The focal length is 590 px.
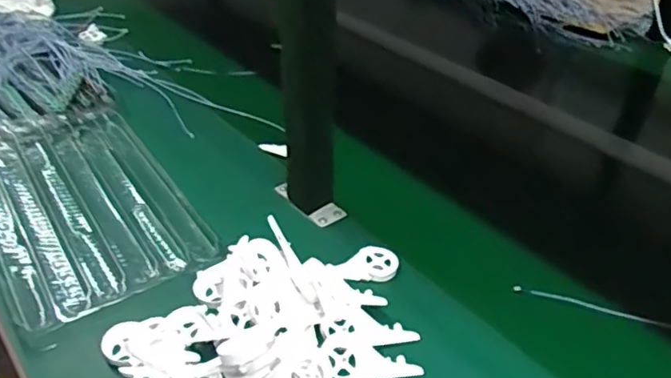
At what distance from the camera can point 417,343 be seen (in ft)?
1.88

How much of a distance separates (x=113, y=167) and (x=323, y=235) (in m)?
0.30

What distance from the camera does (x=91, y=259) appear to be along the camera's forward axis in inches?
25.90

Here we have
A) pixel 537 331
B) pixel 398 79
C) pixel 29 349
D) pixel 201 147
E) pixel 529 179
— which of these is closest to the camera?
pixel 29 349

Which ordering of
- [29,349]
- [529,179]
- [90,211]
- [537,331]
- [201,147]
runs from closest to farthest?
[29,349], [537,331], [90,211], [201,147], [529,179]

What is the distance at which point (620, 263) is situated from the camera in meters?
1.41

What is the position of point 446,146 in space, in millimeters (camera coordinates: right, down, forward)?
(264, -99, 1404)

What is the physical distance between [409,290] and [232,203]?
0.30m

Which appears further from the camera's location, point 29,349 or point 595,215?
point 595,215

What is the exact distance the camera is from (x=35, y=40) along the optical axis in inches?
38.47

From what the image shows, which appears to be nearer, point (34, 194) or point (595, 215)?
point (34, 194)

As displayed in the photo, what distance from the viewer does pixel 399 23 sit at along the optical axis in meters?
1.63

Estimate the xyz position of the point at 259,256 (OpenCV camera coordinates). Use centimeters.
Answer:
(-7.8, 7.0, 60.4)

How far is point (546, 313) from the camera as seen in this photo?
2.091ft

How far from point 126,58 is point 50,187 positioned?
0.36 meters

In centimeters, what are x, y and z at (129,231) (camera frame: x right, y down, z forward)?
(-24.1, 4.9, 68.9)

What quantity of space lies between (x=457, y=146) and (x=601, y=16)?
40.5 centimetres

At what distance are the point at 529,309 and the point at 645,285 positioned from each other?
91.5cm

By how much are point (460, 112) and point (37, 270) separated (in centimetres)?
98.6

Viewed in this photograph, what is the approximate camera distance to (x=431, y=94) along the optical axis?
1.33 m

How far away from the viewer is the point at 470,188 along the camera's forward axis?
4.761 feet

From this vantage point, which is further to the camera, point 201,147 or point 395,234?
point 201,147

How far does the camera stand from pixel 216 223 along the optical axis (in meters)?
0.81
